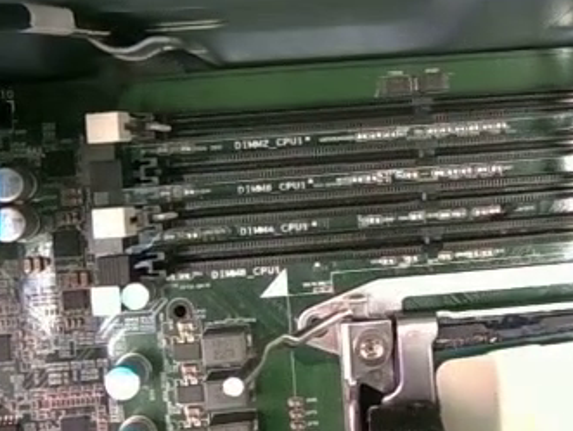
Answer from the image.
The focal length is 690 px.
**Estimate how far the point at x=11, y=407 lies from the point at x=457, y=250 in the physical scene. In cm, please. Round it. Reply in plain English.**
Straight-line distance, the point at x=457, y=250 to the point at x=11, y=407: 11 cm.

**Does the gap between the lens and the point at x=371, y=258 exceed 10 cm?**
yes

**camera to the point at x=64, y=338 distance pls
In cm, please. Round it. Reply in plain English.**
The image puts the point at x=64, y=338 at a depth of 17 cm.

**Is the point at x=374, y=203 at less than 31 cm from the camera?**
yes

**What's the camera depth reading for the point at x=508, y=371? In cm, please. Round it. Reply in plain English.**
Judging by eye, the point at x=508, y=371 is 16 cm from the camera.

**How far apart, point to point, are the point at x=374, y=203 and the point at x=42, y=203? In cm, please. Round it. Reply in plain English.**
Between the point at x=374, y=203 and the point at x=42, y=203, the distance is 8 cm.

